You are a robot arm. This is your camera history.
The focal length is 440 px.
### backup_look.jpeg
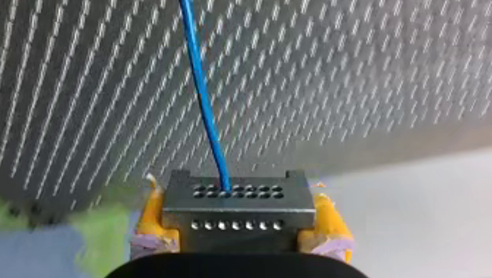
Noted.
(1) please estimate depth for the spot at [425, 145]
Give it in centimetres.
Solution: 42.1 centimeters.
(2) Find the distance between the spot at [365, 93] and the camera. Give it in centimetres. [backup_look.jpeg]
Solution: 36.3 centimeters.
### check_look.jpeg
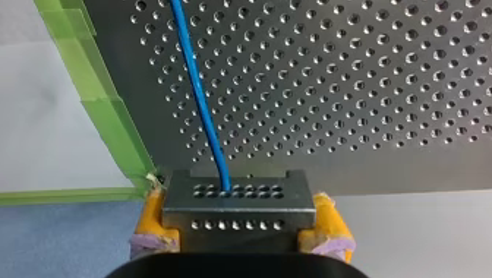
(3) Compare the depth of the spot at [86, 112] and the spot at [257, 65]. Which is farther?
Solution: The spot at [86, 112].
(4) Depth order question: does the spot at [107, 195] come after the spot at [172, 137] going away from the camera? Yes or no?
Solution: Yes.
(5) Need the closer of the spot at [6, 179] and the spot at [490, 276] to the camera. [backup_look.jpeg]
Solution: The spot at [6, 179].
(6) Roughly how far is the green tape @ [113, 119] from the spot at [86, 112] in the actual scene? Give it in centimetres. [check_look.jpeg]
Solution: 2.8 centimeters.
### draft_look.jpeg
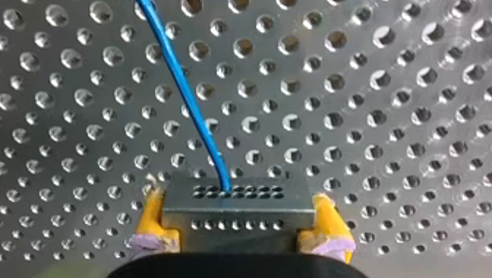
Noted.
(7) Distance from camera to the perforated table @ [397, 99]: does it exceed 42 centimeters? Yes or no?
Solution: No.
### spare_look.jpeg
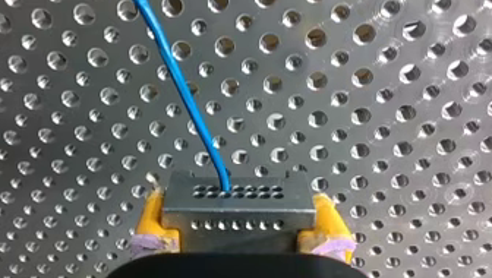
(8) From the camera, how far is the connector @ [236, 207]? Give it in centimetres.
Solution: 11.7 centimeters.
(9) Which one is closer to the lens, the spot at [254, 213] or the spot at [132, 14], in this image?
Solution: The spot at [254, 213].
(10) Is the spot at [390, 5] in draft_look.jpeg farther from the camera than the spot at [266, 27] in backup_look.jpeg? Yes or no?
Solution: No.
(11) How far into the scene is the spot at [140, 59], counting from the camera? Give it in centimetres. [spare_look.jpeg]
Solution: 20.4 centimeters.
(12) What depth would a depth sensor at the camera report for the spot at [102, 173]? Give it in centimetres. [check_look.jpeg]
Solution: 50.1 centimeters.
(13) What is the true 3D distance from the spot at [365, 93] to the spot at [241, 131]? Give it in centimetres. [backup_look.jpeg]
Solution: 11.1 centimeters.
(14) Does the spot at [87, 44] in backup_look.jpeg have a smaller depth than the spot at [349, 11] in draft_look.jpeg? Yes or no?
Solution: No.
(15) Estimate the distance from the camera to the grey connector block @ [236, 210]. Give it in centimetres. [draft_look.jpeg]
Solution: 11.4 centimeters.
